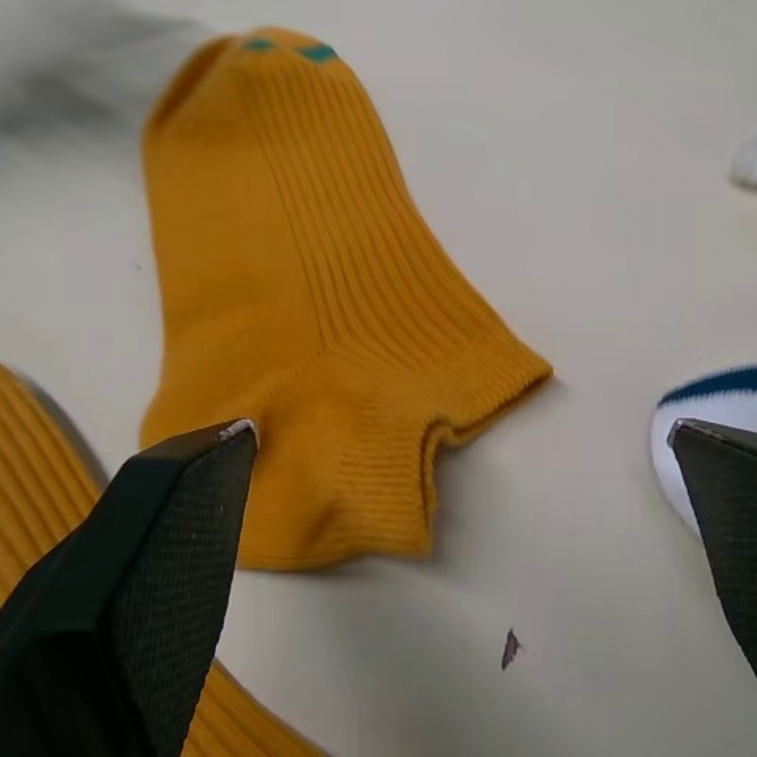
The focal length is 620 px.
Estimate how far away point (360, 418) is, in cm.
14.9
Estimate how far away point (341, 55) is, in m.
0.254
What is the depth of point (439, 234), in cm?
19.1
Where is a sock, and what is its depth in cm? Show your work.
Position in the image: (324, 322)
Edges: (147, 413), (426, 226)
Apparent size = sqrt((426 - 147)^2 + (413 - 226)^2) = 336 px
Real size: about 9.7 cm
Distance = focal length * real size / apparent size = 620 * 9.7 / 336 = 17.9 cm
